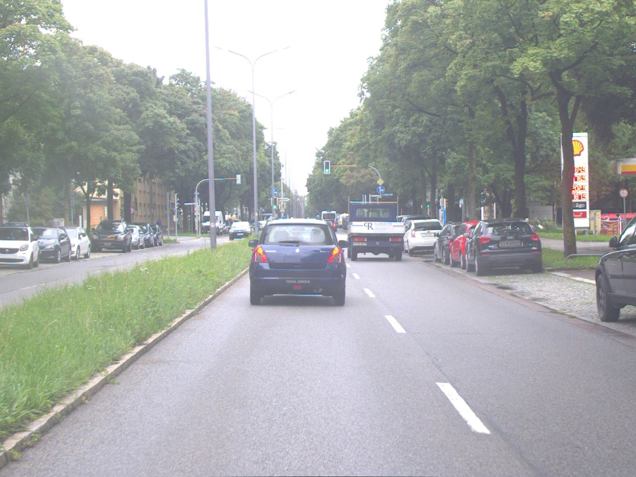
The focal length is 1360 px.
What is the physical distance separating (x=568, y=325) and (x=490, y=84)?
22.3 meters

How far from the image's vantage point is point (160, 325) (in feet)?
49.8

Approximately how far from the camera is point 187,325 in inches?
706

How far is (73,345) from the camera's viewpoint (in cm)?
1178

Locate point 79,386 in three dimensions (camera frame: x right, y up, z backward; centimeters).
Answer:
(-188, -116, -1075)

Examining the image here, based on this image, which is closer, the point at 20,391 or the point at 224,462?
the point at 224,462

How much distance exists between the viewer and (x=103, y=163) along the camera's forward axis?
75.6 m

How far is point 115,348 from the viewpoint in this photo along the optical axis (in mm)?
13143

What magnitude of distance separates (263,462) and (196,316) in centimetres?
1138

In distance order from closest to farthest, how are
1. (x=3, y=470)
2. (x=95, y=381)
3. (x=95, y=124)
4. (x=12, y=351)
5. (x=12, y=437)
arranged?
(x=3, y=470) → (x=12, y=437) → (x=12, y=351) → (x=95, y=381) → (x=95, y=124)

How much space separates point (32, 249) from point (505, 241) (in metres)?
19.8

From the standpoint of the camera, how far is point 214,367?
46.2 ft

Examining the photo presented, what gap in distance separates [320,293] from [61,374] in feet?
43.0

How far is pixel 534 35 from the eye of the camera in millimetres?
39010

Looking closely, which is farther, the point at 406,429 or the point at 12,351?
the point at 12,351

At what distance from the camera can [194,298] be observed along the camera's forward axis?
68.0 feet

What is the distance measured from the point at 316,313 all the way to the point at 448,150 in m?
45.9

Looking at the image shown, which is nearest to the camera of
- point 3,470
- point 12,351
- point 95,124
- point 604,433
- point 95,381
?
point 3,470

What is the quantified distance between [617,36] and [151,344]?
22509 millimetres

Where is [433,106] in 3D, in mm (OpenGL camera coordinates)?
(5099, 5790, -60294)

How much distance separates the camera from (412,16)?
45.0 metres

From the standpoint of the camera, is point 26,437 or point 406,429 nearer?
point 26,437

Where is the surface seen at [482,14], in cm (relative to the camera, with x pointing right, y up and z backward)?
(446, 603, -3689)
